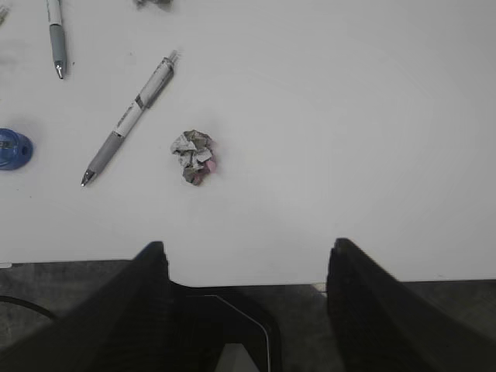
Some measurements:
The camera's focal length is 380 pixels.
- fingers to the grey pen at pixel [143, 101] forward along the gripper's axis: 24.5 centimetres
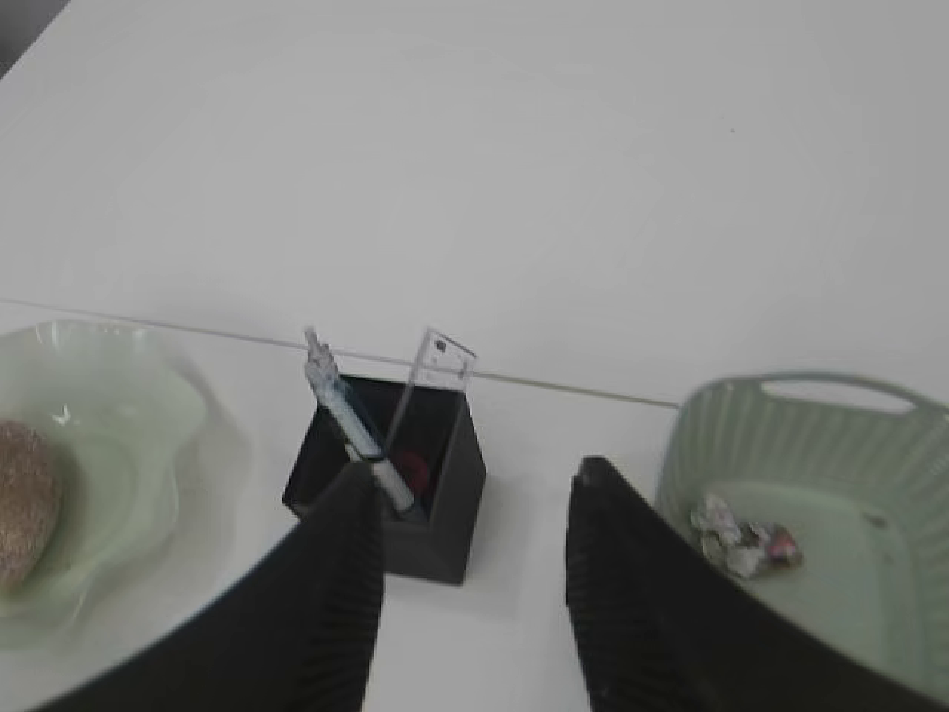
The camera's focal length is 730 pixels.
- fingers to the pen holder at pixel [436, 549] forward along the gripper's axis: 17.5 centimetres
